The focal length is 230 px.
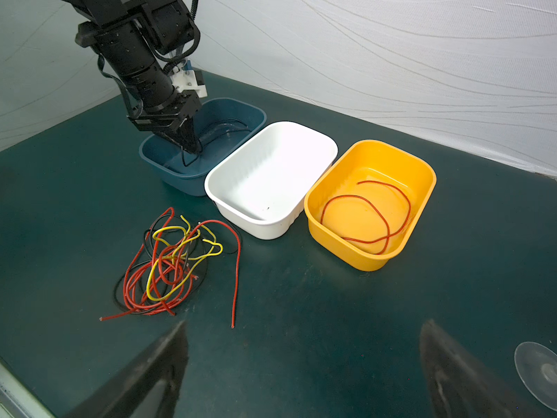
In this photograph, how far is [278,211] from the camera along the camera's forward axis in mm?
438

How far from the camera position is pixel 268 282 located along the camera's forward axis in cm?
36.1

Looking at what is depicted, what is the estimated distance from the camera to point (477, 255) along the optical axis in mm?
363

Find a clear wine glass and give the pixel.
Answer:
(555, 373)

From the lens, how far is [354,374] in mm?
284

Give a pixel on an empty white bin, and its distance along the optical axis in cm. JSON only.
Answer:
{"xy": [234, 213], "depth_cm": 36.5}

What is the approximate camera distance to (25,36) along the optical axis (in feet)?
1.868

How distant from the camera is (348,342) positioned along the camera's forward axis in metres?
0.305

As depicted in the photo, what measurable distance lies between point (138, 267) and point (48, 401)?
15.2 centimetres

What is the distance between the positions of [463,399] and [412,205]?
414 mm

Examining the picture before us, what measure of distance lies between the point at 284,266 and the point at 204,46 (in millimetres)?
752

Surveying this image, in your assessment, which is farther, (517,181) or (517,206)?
(517,181)

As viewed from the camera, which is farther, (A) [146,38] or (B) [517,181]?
(B) [517,181]

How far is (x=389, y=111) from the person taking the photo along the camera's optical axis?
23.26 inches

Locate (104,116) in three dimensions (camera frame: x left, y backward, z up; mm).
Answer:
(445, -660, 227)

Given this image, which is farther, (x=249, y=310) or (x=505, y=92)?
(x=505, y=92)

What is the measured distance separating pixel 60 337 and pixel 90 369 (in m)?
0.065

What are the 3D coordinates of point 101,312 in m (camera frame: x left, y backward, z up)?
(0.237, -0.354, -0.131)

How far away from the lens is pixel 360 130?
1.949 feet
